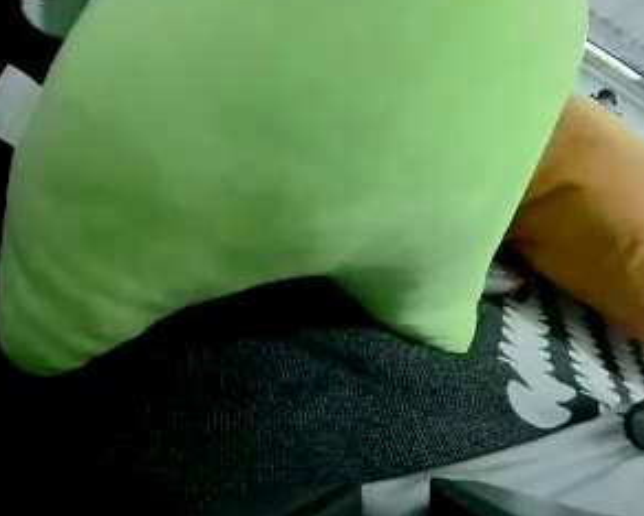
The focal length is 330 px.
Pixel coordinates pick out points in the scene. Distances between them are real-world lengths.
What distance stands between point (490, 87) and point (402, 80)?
0.120 feet

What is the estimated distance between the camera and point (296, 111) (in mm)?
83

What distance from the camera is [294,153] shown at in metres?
0.088

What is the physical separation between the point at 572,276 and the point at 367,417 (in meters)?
0.206

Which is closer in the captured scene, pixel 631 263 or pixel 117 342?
pixel 117 342

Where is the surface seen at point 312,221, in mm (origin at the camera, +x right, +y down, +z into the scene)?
(-3, -11, 104)

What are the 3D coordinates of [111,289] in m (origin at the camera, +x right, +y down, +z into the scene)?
(-0.064, 0.008, 0.096)

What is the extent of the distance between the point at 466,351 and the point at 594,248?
12.9 cm

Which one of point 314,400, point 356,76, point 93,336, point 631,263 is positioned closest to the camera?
point 356,76

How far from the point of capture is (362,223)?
112mm

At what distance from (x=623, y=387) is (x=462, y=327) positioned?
0.181m

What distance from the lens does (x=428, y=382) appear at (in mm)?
154

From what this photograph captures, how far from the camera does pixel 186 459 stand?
0.101 metres

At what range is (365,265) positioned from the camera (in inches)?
5.29

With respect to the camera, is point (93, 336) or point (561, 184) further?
point (561, 184)

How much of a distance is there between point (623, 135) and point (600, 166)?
5.6 centimetres

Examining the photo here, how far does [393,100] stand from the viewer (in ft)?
0.299

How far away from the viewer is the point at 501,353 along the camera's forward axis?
193mm

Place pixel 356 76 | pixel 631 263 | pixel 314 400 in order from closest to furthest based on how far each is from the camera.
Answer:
1. pixel 356 76
2. pixel 314 400
3. pixel 631 263

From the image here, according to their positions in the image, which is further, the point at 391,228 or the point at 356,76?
the point at 391,228

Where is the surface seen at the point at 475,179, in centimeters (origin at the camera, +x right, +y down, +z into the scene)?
(5.9, -3.3, 12.2)

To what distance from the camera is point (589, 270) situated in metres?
0.201

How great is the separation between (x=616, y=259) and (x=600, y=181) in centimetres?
5.9
